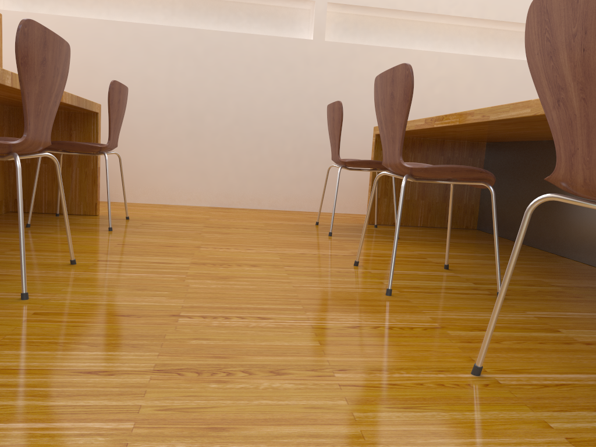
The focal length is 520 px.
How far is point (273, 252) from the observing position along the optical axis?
2.12 meters

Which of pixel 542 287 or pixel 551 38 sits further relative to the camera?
pixel 542 287

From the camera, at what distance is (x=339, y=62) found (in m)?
3.65

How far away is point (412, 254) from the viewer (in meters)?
2.29

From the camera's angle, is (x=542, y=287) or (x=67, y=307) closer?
(x=67, y=307)

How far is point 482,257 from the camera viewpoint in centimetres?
232

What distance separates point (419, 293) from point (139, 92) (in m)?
2.64

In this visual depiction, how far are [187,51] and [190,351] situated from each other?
9.55ft

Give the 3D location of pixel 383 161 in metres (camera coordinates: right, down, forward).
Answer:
(0.30, -0.22, 1.80)

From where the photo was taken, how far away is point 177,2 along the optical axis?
12.0 ft

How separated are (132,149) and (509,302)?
2.77m

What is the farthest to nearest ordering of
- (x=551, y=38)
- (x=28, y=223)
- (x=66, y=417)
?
(x=28, y=223) > (x=551, y=38) > (x=66, y=417)

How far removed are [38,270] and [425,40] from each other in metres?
3.32

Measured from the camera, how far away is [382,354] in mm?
1073

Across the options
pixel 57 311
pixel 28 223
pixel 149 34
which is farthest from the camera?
pixel 149 34

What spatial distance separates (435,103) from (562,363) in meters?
2.97

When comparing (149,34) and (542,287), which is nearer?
(542,287)

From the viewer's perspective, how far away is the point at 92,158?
279 cm

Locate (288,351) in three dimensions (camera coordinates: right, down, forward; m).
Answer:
(-0.02, 0.26, 1.06)

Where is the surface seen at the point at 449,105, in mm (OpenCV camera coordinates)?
(1115, -871, 3796)

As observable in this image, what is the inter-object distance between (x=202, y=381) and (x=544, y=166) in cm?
234

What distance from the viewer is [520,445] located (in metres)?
0.75

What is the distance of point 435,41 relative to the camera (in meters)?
3.94
